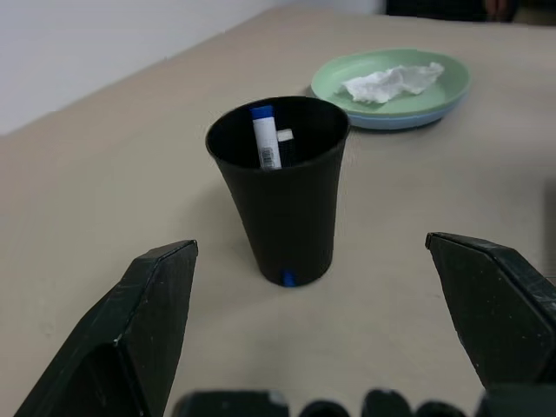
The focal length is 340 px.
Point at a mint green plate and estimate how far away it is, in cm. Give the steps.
Position in the image: (450, 87)
Edge pixels: (312, 82), (469, 82)
Apparent span = 469 - 312 = 157 px
True span ≈ 18.1 cm
Depth = focal length × true span / apparent span = 340 × 18.1 / 157 = 39.2 cm
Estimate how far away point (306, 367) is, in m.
0.198
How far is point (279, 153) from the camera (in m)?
0.221
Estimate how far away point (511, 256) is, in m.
0.074
